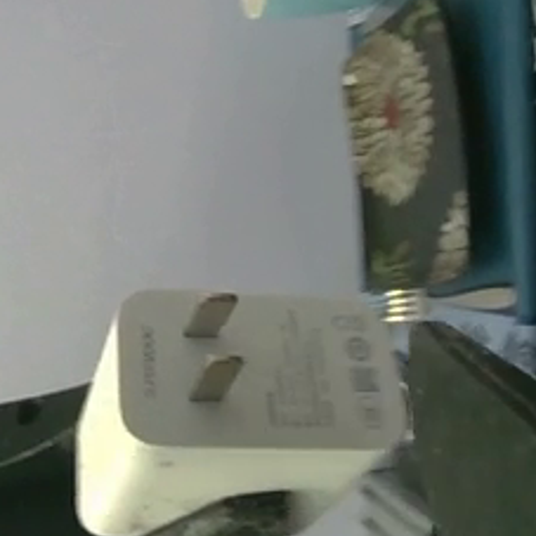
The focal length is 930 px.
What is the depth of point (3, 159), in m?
0.82
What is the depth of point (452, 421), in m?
0.13
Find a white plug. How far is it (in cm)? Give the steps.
Pixel: (220, 395)
Edge pixels: (240, 296), (240, 494)
Size in the image = 494 - 296 = 198 px
True size: about 3.7 cm
Distance from the camera = focal length * true size / size in the image = 930 * 3.7 / 198 = 17.4 cm
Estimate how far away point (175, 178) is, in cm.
84.2
